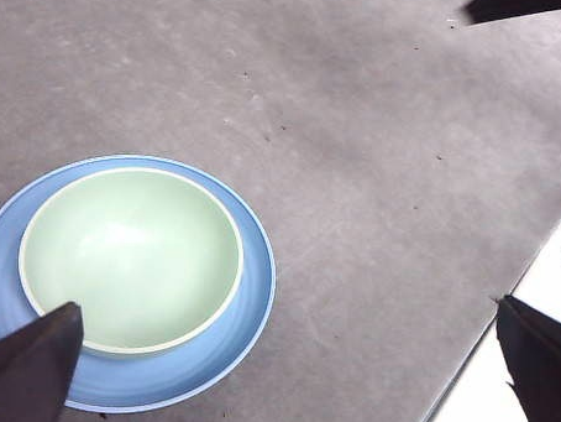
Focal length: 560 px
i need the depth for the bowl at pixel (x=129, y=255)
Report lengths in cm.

about 42.3 centimeters

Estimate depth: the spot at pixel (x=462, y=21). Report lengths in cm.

about 75.2 centimeters

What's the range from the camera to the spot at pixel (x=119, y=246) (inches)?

about 16.6 inches

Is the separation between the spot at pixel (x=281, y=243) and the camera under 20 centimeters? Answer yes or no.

no

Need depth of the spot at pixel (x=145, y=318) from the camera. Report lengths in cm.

about 39.8 centimeters

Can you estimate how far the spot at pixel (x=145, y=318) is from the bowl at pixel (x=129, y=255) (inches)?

about 2.0 inches

